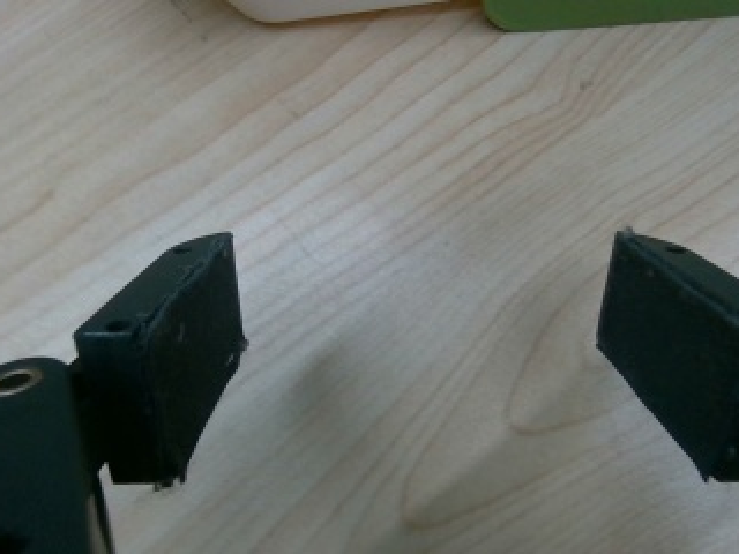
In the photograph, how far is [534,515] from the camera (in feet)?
0.352

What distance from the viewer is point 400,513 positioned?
11.1cm

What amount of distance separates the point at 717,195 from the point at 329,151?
10.4 cm

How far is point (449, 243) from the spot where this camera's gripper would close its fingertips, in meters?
0.026

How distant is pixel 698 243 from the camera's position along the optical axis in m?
0.122

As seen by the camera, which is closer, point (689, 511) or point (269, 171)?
point (689, 511)

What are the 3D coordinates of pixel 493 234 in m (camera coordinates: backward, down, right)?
(-0.129, -0.011, 0.032)

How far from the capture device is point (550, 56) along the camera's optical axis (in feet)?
0.478

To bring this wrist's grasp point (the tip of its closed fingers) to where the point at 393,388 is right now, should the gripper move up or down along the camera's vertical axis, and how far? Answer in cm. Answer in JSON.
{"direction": "down", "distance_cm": 3.1}

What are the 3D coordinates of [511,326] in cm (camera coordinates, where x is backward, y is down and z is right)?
(-12.1, 1.2, 3.5)

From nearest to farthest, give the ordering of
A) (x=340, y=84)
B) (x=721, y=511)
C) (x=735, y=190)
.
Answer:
1. (x=721, y=511)
2. (x=735, y=190)
3. (x=340, y=84)

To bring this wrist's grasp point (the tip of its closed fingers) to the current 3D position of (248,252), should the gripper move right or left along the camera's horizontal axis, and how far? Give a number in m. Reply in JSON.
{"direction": "left", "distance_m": 0.041}

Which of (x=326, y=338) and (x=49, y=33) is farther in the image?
(x=49, y=33)

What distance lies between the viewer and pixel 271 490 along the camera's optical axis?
11.7 cm

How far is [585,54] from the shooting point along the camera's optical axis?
144 millimetres

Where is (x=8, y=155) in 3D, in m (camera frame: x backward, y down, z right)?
(-0.161, -0.038, -0.114)

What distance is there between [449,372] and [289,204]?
63 mm

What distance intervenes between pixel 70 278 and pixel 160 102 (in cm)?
6.1

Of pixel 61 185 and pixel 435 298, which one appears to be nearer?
pixel 435 298

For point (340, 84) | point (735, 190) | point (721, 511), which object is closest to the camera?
point (721, 511)

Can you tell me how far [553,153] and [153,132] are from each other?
4.67 inches

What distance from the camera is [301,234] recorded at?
5.39 inches

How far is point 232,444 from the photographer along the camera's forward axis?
12.1cm

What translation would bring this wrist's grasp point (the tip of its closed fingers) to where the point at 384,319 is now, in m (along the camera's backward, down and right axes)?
(-0.018, 0.015, -0.004)

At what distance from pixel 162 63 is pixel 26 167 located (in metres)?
0.053

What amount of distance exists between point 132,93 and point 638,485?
0.588 feet

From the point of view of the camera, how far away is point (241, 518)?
11.5 centimetres
